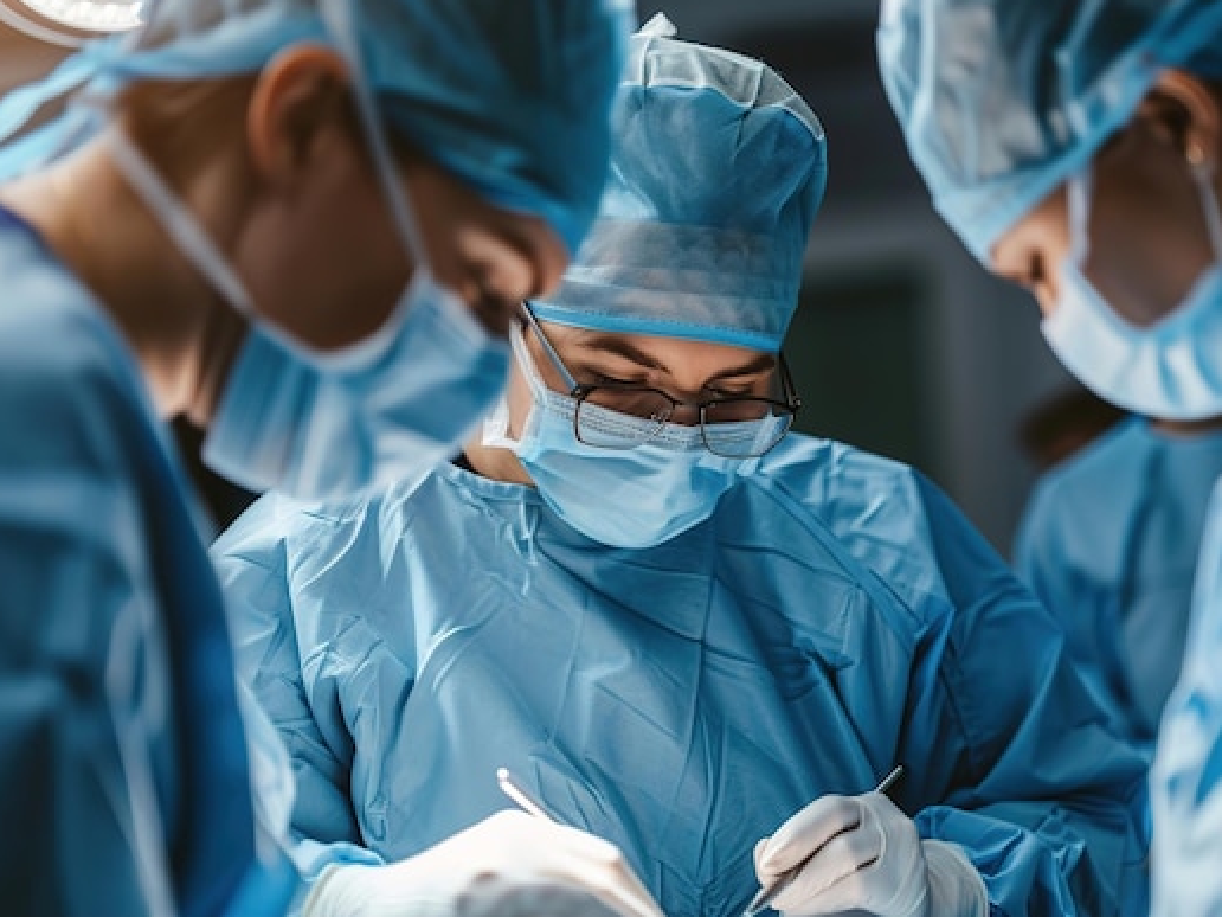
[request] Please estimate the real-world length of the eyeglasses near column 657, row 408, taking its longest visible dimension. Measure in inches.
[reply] 5.1
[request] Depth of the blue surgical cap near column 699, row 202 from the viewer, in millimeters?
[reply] 1604
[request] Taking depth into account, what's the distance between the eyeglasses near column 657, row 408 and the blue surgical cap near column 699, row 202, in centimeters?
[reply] 12.1
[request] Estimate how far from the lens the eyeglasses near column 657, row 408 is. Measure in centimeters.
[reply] 161.5
